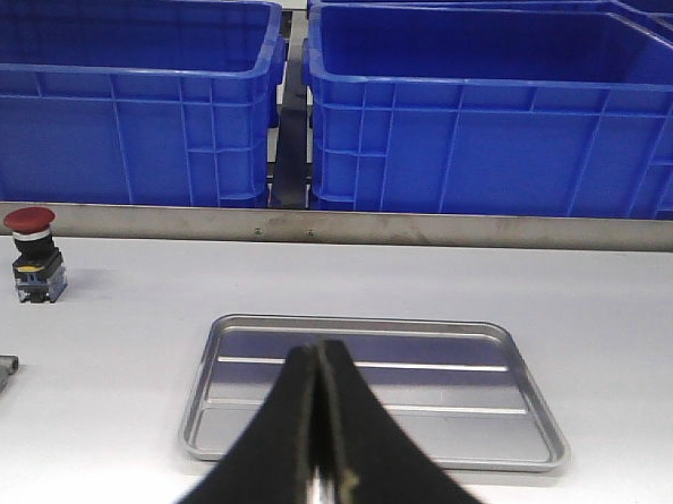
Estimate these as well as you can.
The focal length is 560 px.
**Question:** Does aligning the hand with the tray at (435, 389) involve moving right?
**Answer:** Yes

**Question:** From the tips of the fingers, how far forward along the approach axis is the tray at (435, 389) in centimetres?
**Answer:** 23.4 centimetres

